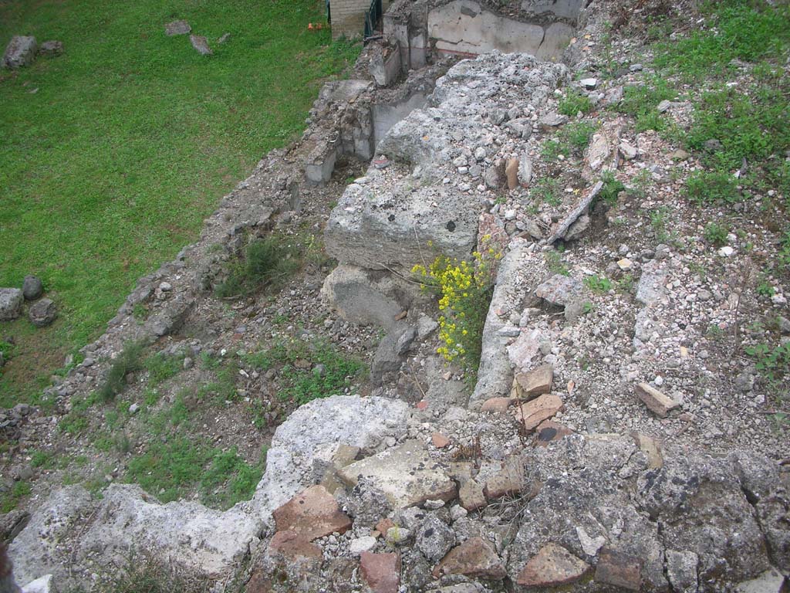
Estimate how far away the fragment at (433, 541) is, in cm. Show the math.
Edge pixels: (423, 519), (452, 548)
Physical span ~ 10.9 cm
Span in the image = sqrt((452 - 423)**2 + (548 - 519)**2) = 41 px
Focal length ~ 800 px
Distance from the camera = focal length * physical span / span in the image = 800 * 10.9 / 41 = 212.7 cm
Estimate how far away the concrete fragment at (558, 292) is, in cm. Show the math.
Edge pixels: (534, 291), (582, 291)
Physical span ~ 19.5 cm
Span in the image = 582 - 534 = 48 px
Distance from the camera = focal length * physical span / span in the image = 800 * 19.5 / 48 = 325.0 cm
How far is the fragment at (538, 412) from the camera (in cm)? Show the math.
Edge pixels: (519, 422), (559, 396)
Physical span ~ 16.0 cm
Span in the image = sqrt((559 - 519)**2 + (422 - 396)**2) = 48 px
Distance from the camera = focal length * physical span / span in the image = 800 * 16.0 / 48 = 266.7 cm
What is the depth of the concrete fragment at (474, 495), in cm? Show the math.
Edge pixels: (470, 478), (470, 511)
Physical span ~ 9.5 cm
Span in the image = 511 - 478 = 33 px
Distance from the camera = focal length * physical span / span in the image = 800 * 9.5 / 33 = 230.3 cm
